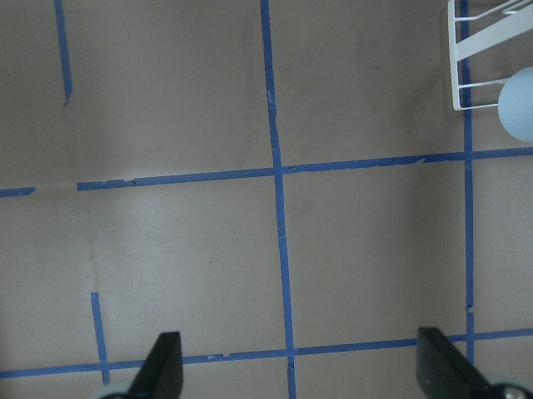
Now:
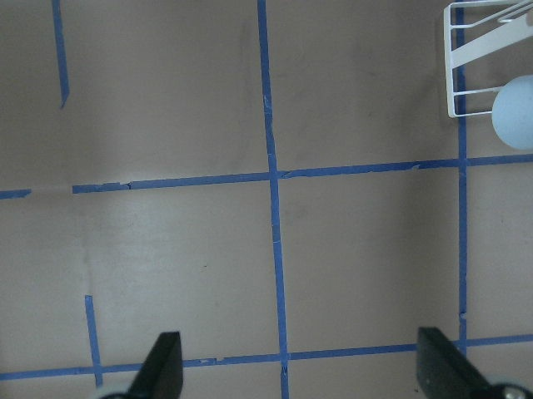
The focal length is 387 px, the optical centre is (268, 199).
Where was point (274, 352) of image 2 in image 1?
[280, 347]
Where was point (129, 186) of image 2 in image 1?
[134, 183]
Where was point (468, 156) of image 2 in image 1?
[474, 149]
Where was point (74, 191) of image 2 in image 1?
[79, 189]
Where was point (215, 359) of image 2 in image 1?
[221, 355]
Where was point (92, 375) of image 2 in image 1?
[99, 372]
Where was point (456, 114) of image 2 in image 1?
[462, 107]
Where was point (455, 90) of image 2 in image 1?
[460, 82]
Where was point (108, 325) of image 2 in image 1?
[114, 322]
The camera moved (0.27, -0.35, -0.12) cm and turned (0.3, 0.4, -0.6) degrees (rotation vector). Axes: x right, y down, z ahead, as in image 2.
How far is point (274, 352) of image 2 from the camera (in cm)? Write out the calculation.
Match in image 1: (280, 347)
Lens distortion: small
With the camera's turn undone = (280, 347) rotated by (-0.3, -0.4, 0.6) degrees = (276, 349)
Shift in y = 349 - 352 = -3 px, too small to triangulate
Estimated depth ≈ 50.8 cm
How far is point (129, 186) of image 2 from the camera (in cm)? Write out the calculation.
Match in image 1: (134, 183)
Lens distortion: small
With the camera's turn undone = (134, 183) rotated by (-0.3, -0.4, 0.6) degrees = (131, 184)
Shift in x = 131 - 129 = 2 px, too small to triangulate
Estimated depth ≈ 48.2 cm
